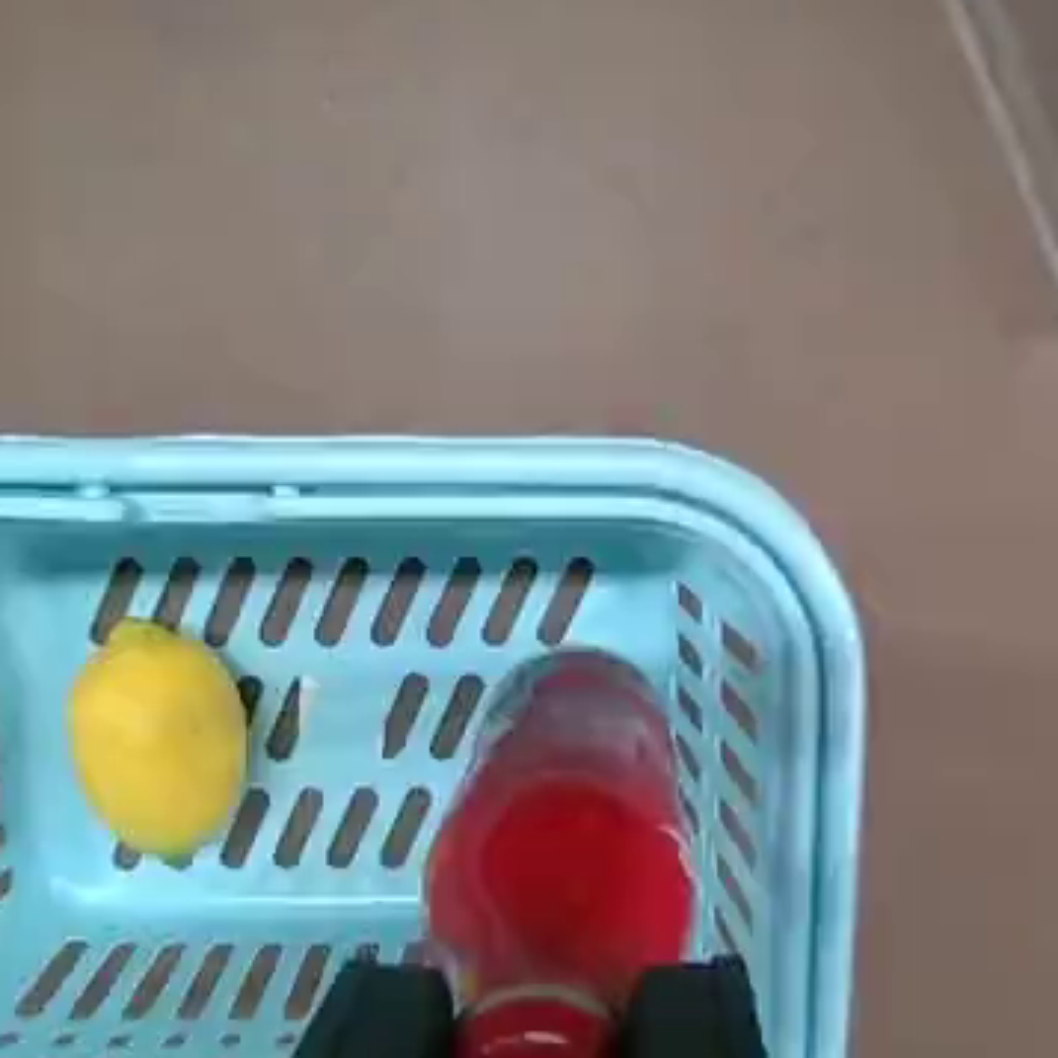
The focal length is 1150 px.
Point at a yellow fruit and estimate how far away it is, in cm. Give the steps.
Pixel: (158, 733)
Opposite edges: (127, 848), (185, 636)
Size in the image = √((185 − 127)² + (848 − 636)²) = 220 px
Actual size ≈ 7.9 cm
Distance from the camera = focal length × actual size / size in the image = 1150 × 7.9 / 220 = 41.3 cm
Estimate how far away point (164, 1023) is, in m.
0.403
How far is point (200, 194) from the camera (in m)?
0.415
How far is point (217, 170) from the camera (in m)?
0.413
